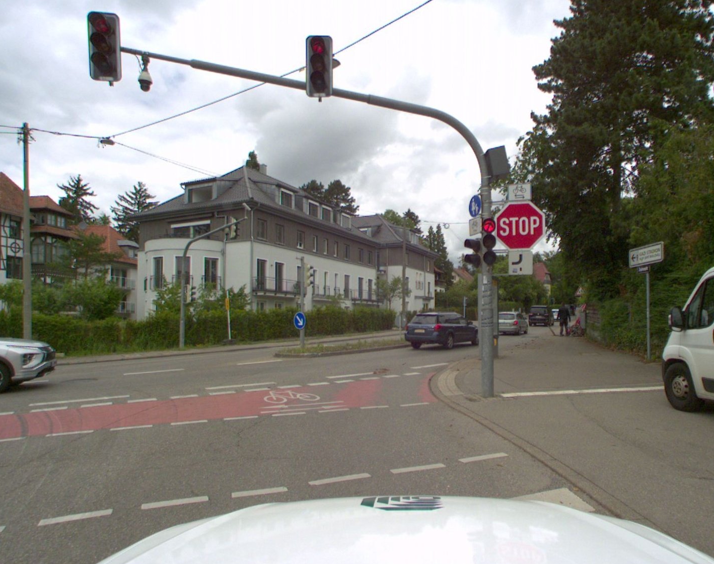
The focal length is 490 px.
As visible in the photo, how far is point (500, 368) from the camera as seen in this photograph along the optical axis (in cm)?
1244

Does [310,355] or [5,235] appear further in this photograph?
[5,235]

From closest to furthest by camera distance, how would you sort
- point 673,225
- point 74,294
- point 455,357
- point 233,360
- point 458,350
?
point 673,225 < point 455,357 < point 233,360 < point 458,350 < point 74,294

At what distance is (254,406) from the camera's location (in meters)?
8.12

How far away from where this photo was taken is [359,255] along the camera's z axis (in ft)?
170

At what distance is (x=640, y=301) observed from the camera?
1406 centimetres

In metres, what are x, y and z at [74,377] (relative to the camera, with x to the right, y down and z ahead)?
(-7.46, 2.53, 13.52)

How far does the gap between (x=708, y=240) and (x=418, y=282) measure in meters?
53.2

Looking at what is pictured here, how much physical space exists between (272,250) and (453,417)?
108 ft

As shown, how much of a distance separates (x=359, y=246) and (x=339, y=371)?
39.0 m

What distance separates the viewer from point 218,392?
31.8 ft

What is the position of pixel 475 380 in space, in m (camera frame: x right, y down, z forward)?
(2.67, 2.18, 10.62)

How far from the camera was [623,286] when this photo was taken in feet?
59.9

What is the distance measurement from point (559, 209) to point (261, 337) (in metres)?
18.3

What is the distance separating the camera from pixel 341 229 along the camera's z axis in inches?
1846

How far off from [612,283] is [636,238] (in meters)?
4.64

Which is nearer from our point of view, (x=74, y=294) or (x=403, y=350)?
(x=403, y=350)

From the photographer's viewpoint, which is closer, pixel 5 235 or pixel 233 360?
pixel 233 360

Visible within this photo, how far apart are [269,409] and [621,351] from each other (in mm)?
12364

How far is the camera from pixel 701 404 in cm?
666

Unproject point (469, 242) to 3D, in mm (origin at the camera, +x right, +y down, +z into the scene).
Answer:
(2125, -716, 9025)

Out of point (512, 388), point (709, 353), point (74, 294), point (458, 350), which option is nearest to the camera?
point (709, 353)

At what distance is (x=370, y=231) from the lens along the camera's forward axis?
6254cm
